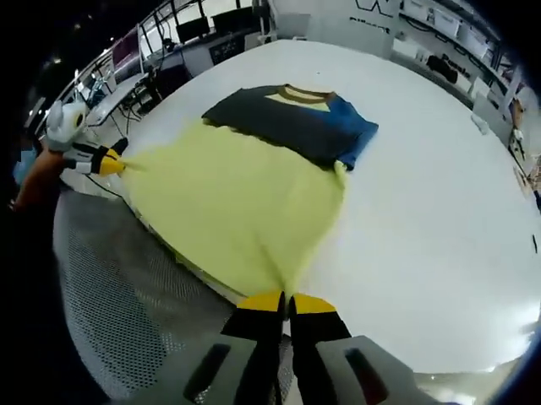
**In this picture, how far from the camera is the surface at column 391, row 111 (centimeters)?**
32.6 centimeters from the camera.

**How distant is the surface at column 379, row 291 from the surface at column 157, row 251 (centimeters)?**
Around 32.0 centimeters, point to point.

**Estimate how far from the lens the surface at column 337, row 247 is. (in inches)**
The depth is 8.3 inches.

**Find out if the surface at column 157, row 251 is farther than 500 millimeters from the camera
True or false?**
False.

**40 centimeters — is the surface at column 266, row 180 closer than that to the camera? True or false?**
True.

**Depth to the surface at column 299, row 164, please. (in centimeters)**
Estimated at 26.3 centimeters.

